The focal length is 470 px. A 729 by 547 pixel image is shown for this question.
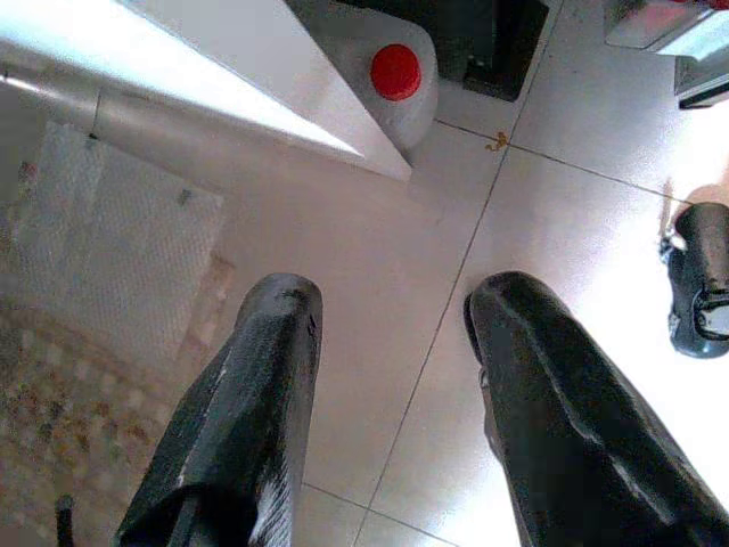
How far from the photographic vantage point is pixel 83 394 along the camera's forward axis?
2.568ft

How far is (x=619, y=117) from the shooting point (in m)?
0.588

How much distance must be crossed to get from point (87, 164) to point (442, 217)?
56.6cm

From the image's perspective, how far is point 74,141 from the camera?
732 mm

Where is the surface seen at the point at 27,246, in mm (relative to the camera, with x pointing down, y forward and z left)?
(-43, 770, 570)

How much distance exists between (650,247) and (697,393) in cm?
20.5

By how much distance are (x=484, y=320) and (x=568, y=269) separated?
0.577 m

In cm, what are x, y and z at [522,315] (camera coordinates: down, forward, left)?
(0.8, 8.2, -2.7)

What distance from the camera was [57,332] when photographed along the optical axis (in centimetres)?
77.6

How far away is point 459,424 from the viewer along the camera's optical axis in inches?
26.45

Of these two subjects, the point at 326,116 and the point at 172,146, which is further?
the point at 172,146

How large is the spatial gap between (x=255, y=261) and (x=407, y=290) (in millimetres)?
231

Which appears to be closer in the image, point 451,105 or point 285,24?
point 285,24

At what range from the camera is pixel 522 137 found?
60.9cm

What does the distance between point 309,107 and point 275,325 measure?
8.7 centimetres

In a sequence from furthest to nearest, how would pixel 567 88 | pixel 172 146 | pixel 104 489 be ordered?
pixel 104 489, pixel 172 146, pixel 567 88

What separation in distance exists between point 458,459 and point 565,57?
0.572 m

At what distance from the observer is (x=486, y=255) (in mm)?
636

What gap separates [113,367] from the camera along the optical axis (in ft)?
2.509

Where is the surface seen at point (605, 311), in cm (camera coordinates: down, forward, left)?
(5.3, 61.9, -31.9)

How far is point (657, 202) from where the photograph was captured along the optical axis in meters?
0.593

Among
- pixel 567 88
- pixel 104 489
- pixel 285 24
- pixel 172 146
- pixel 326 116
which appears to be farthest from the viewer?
pixel 104 489

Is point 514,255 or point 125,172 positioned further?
point 125,172
